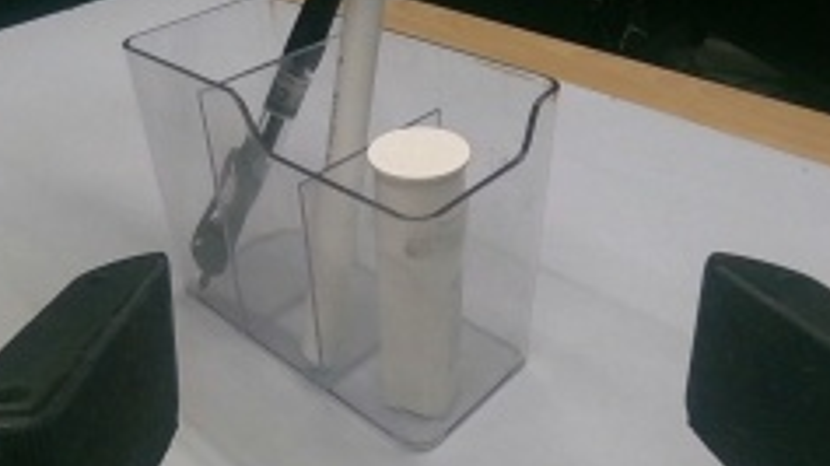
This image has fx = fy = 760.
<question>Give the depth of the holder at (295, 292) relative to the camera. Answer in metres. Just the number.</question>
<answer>0.233</answer>
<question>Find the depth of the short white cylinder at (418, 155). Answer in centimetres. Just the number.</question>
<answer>19.4</answer>
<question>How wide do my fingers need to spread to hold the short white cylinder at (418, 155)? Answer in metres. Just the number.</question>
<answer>0.021</answer>
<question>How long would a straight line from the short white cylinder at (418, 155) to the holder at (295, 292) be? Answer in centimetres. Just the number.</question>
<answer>6.3</answer>
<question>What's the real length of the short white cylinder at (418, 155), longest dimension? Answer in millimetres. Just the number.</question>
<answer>81</answer>
